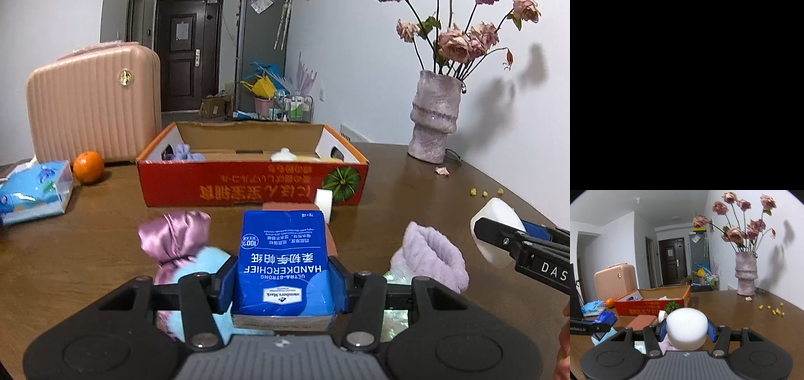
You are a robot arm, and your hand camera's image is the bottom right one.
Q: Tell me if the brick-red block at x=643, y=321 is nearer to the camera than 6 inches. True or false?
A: false
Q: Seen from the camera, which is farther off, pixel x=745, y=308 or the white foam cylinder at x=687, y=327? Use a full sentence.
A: Between pixel x=745, y=308 and the white foam cylinder at x=687, y=327, the more distant from the lens is pixel x=745, y=308.
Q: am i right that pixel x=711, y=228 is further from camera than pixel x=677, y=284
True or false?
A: false
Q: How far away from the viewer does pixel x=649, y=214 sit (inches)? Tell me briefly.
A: The camera is separated from pixel x=649, y=214 by 102.2 inches.
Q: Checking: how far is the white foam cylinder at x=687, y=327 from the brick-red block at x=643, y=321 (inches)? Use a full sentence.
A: The distance of the white foam cylinder at x=687, y=327 from the brick-red block at x=643, y=321 is about 9.5 inches.
